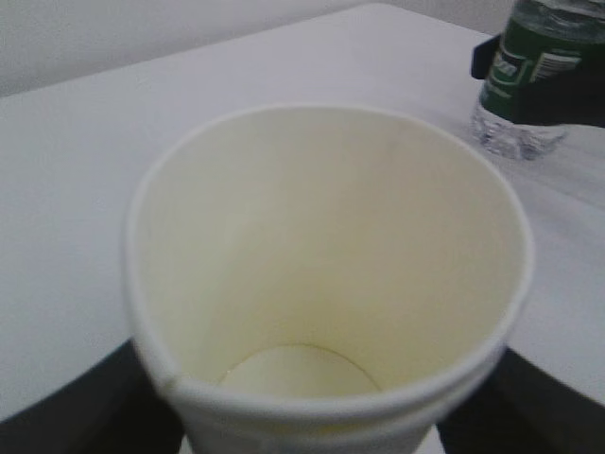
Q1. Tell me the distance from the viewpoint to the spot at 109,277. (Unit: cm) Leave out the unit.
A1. 21.3

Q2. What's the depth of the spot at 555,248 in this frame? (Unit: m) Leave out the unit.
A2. 0.271

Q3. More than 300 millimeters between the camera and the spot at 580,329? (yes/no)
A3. No

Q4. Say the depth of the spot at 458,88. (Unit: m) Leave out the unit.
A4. 0.450

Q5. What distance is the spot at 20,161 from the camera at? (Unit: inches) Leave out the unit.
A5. 10.7

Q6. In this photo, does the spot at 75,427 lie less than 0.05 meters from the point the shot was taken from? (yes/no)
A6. No

